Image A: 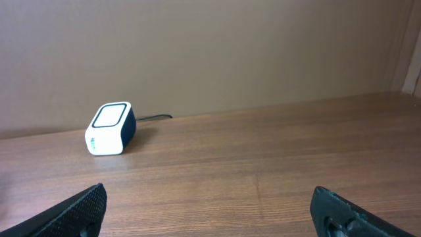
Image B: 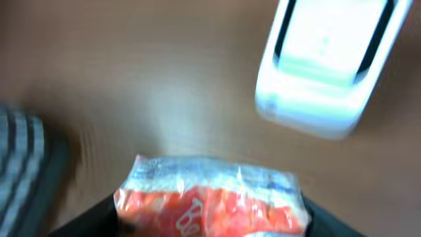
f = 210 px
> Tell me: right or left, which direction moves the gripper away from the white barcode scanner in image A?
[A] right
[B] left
A
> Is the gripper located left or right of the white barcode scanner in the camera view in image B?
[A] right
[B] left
B
